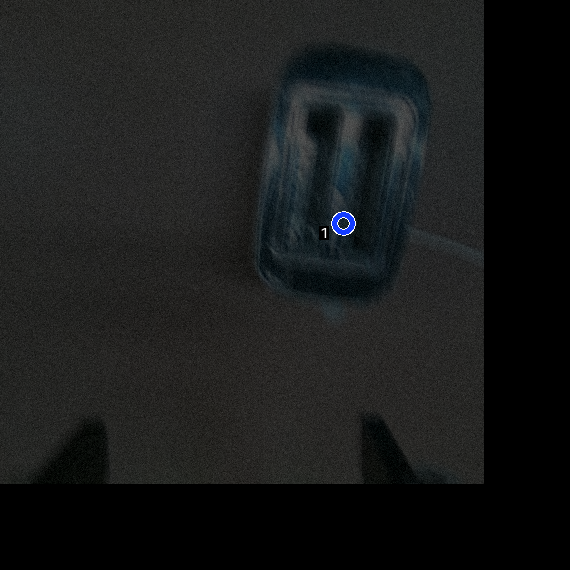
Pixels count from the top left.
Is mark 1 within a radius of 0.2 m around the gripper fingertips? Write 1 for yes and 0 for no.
0
